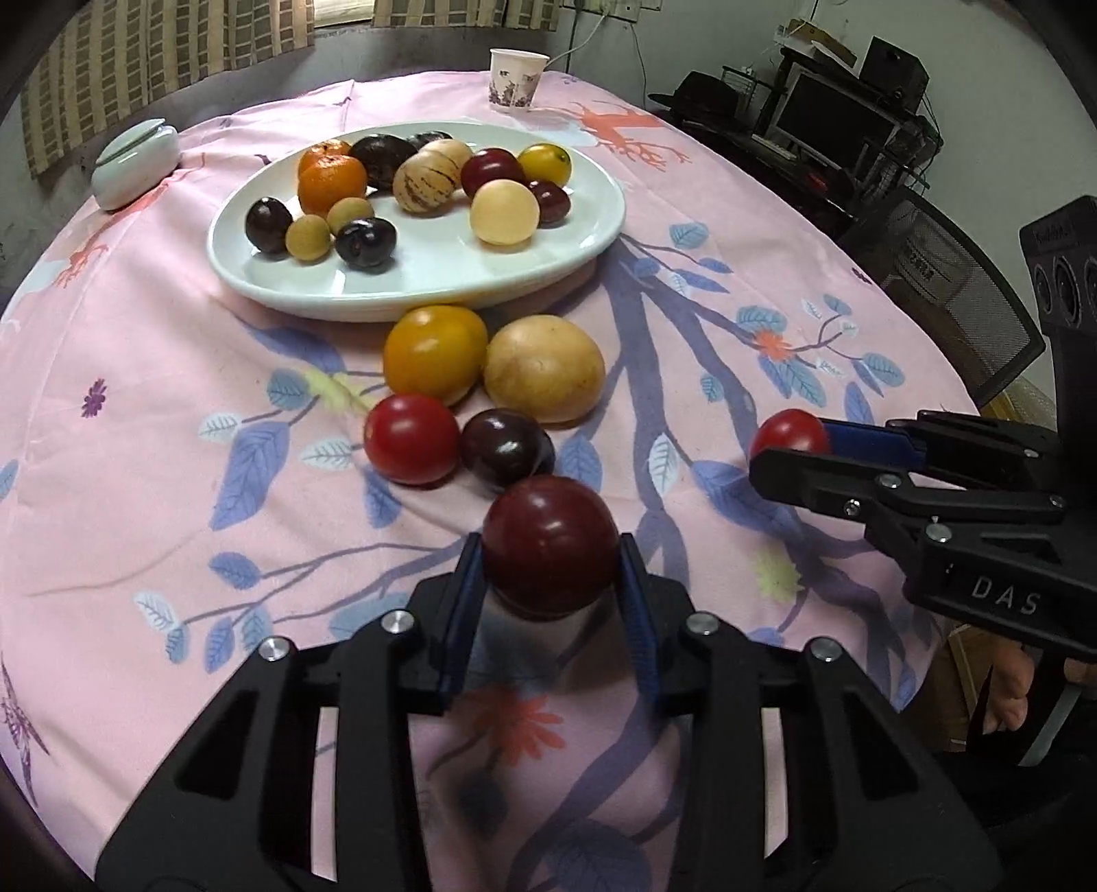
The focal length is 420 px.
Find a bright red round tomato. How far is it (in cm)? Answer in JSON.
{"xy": [789, 431], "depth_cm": 12.8}
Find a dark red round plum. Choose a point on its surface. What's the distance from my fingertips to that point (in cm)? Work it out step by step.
Where the fingertips would meet: pixel (547, 545), depth ≈ 13.1 cm
Dark red round plum: pixel (550, 541), depth ≈ 10.0 cm
Forward = object depth − fingertip depth = 10.0 − 13.1 = -3.1 cm
Right of the fingertips ≈ 0.1 cm
Down from the fingertips ≈ -0.9 cm
Straight-line distance = √(forward² + right² + down²) = √((-3.1)² + 0.1² + (-0.9)²) = 3.2 cm
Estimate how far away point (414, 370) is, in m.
0.14
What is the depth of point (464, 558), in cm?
10.3
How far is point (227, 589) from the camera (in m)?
0.11
